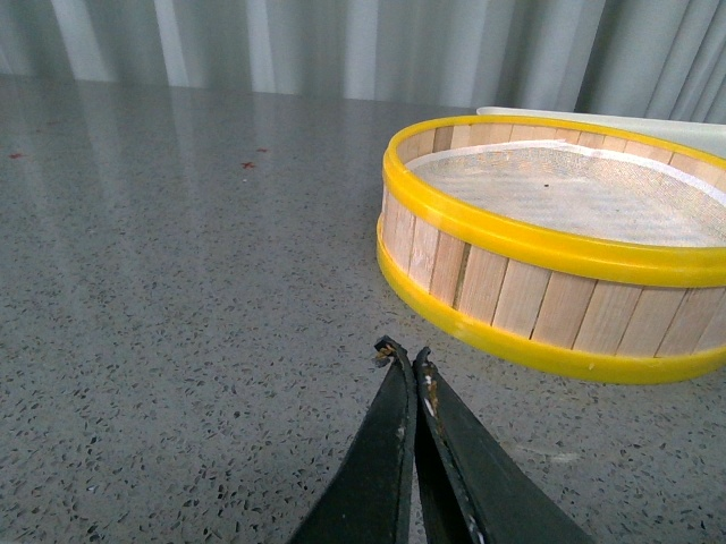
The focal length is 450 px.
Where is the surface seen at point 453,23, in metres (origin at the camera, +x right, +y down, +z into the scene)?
(0.135, -0.381, 0.670)

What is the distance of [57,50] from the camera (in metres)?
0.74

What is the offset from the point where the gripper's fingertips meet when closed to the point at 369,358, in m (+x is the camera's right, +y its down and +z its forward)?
(-0.006, 0.015, 0.107)

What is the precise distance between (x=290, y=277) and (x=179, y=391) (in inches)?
3.90

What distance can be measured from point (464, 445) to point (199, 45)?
788mm

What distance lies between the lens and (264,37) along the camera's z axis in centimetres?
68.0

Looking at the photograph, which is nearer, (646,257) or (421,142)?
(646,257)

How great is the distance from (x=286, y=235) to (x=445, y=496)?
0.26 m

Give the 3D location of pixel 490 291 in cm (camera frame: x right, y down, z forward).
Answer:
(5.7, 0.6, 20.3)

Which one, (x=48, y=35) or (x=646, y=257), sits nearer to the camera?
(x=646, y=257)

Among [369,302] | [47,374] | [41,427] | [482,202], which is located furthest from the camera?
[482,202]

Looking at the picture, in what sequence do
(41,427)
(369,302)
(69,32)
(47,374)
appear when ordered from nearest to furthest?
(41,427) → (47,374) → (369,302) → (69,32)

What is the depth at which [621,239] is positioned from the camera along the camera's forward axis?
0.874ft

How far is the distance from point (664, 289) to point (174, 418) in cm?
19.9

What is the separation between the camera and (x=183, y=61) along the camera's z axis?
70.2 centimetres

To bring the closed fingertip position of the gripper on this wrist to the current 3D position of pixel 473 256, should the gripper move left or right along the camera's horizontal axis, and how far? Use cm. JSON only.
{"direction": "right", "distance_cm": 4.0}

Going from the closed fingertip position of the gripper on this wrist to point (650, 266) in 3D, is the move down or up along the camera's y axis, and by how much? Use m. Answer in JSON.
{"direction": "up", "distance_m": 0.026}

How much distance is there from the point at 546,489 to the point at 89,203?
13.91 inches

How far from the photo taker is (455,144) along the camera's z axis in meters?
0.35

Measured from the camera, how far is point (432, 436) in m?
0.08

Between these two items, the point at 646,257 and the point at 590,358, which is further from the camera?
the point at 590,358

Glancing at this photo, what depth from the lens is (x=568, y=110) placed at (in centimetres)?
70.6

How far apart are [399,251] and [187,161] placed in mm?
285

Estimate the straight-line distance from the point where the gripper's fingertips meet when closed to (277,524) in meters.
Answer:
0.08

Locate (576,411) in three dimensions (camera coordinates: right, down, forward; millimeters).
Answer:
(89, 56, 188)

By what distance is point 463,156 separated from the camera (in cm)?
35.3

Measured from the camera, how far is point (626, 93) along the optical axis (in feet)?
2.21
